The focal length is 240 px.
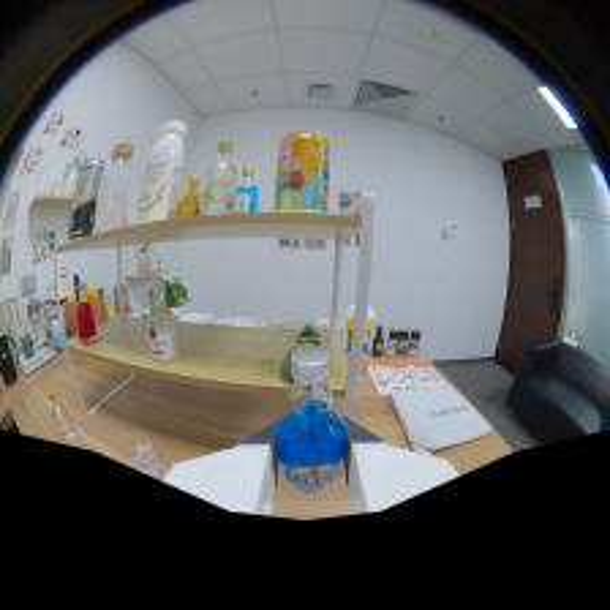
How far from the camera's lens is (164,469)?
19.8cm

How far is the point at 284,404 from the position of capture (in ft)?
1.487

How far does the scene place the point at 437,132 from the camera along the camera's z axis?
1695 mm

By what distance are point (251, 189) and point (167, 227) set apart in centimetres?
15.6

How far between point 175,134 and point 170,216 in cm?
11.5

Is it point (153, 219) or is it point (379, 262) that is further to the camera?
point (379, 262)

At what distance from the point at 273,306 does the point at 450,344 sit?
1.888 m

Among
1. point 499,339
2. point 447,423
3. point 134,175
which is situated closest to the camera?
point 447,423

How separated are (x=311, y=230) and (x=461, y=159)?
2731 millimetres

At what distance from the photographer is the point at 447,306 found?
2.099 meters

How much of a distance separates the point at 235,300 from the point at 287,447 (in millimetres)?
2115

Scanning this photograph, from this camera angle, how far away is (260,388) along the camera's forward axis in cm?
23.6

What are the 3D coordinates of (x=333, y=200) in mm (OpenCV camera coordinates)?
(246, -925, 1913)

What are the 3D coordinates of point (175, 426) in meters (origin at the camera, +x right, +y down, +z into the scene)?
(-0.231, 0.214, 0.339)

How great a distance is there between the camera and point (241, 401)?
0.448 meters

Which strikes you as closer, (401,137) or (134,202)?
(134,202)

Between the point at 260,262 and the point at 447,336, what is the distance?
2023 millimetres

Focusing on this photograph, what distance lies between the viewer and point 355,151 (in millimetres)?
1805

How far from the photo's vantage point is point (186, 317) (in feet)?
2.216

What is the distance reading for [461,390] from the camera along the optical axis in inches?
67.35

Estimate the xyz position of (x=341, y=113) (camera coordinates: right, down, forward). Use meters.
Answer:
(0.357, -1.891, 1.710)

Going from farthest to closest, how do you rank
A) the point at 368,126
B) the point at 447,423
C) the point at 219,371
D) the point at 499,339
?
the point at 499,339, the point at 368,126, the point at 447,423, the point at 219,371
